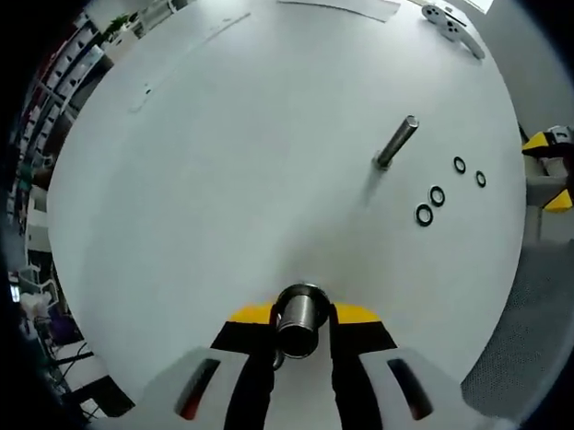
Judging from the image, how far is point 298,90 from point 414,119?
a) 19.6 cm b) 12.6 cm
b)
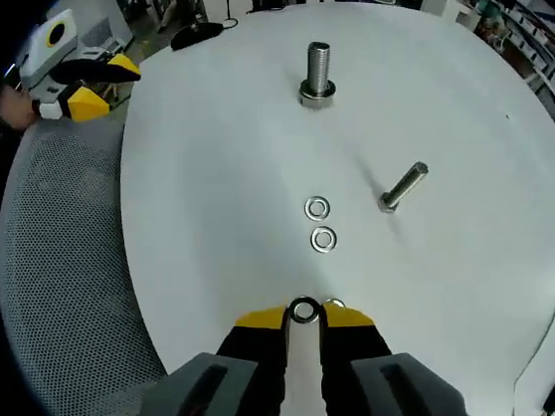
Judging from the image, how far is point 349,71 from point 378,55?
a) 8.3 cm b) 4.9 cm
a)
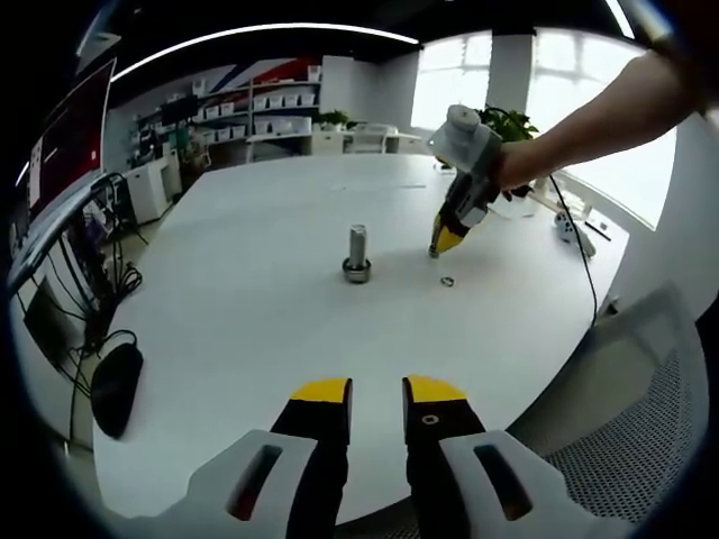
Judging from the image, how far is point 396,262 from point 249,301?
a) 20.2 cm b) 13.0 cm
a)
